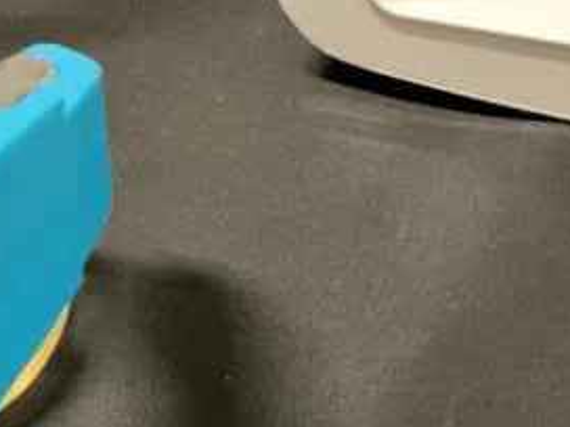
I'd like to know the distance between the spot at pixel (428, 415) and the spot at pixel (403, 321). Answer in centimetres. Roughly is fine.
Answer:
3 cm
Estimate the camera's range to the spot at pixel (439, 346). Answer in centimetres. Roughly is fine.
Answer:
22 cm
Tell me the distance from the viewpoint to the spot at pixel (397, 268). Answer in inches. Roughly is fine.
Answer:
9 in
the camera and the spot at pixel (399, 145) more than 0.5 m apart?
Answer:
Nope
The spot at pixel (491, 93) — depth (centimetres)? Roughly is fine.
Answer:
27 cm
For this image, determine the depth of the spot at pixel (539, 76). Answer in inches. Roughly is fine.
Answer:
10 in
